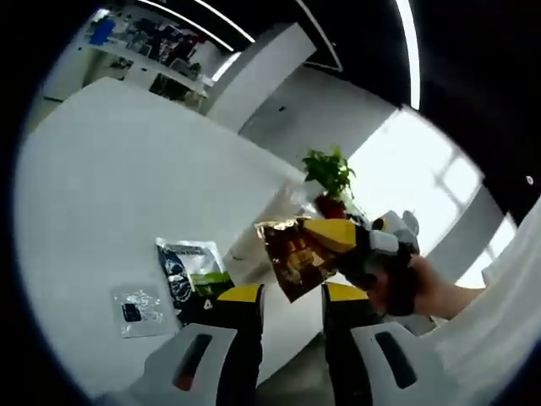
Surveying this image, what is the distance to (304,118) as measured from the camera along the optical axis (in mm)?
2787

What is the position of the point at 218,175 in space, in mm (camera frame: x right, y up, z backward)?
(-212, 101, -518)

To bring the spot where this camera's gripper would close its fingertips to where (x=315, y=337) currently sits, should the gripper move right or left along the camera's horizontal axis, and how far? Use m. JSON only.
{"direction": "right", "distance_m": 0.059}

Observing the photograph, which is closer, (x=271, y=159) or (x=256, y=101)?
(x=271, y=159)

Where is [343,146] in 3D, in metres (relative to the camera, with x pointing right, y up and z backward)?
(0.844, 0.924, -2.489)

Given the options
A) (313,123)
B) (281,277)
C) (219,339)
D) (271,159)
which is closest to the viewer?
(219,339)

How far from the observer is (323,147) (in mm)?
2631

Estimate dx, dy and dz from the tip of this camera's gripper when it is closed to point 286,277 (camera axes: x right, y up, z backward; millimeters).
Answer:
(2, -3, -7)

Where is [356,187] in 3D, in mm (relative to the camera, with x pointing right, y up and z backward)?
(964, 294, -2369)

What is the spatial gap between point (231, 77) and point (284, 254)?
9.296ft

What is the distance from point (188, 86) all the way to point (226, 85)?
596mm

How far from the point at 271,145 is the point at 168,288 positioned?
122.70 inches

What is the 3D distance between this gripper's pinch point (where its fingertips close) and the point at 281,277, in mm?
8

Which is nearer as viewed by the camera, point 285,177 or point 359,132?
point 285,177

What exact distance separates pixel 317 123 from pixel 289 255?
117.06 inches

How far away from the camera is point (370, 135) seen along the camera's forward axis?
7.582 feet

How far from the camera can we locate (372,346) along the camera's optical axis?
1.86 inches

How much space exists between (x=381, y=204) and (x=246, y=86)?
101.60 inches

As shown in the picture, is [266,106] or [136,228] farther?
[266,106]

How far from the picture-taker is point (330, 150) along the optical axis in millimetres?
2578

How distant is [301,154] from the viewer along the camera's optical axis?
2.794 metres

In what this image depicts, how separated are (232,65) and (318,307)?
3.136 m

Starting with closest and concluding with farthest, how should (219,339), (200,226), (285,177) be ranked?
(219,339) < (200,226) < (285,177)

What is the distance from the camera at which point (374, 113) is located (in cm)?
229.9

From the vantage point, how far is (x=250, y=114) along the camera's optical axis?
8.687ft

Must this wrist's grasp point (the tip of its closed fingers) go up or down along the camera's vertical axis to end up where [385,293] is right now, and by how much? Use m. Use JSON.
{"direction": "down", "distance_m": 0.048}

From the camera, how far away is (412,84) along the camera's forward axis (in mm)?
1383
